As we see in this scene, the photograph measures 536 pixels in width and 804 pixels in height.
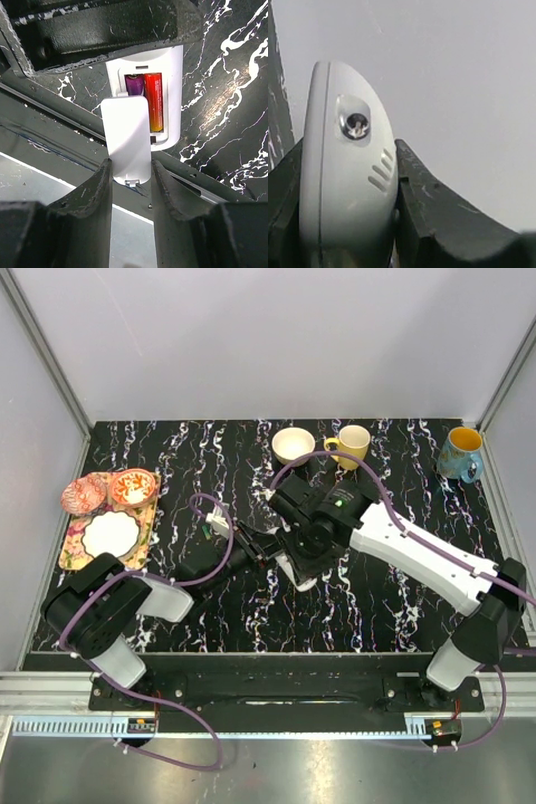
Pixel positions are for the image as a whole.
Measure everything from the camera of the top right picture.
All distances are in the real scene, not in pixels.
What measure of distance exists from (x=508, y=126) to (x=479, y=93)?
0.072m

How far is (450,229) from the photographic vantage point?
80 mm

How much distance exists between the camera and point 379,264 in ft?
0.314

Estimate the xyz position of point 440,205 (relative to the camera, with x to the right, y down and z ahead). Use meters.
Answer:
(0.007, 0.013, 0.092)

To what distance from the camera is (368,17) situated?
698mm

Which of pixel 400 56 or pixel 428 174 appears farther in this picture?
pixel 400 56

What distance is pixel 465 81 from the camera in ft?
2.402

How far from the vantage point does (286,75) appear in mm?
693

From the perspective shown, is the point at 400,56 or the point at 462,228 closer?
the point at 462,228

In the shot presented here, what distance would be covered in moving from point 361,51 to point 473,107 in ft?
0.646

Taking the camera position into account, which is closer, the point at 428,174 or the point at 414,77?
the point at 428,174

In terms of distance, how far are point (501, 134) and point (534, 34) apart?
164mm

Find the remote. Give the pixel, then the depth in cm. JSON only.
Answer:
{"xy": [347, 157], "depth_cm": 8.8}

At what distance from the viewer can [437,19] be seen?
2.301 feet

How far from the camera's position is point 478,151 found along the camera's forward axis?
2.521 feet

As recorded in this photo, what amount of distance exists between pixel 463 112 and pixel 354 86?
2.158 feet

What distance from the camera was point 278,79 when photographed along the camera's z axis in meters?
0.635

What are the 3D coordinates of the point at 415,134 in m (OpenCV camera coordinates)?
(0.020, -0.001, 0.758)
